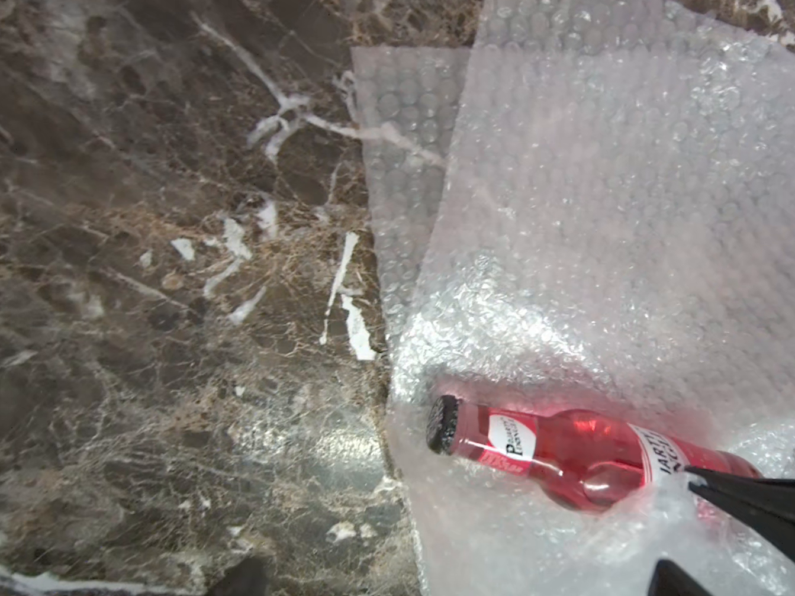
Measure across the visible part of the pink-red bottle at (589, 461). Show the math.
True span: about 5.0 cm
Opposite edges: (574, 509), (604, 415)
Apparent span = sqrt((604 - 574)^2 + (509 - 415)^2) = 99 px
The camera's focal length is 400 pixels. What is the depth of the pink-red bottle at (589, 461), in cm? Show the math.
Distance = focal length * true span / apparent span = 400 * 5.0 / 99 = 20.2 cm
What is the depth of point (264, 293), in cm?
19.6
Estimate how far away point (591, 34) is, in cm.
20.6
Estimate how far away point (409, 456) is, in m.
0.231
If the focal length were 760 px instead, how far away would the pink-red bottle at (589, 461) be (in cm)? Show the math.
Distance = focal length * true span / apparent span = 760 * 5.0 / 99 = 38.4 cm
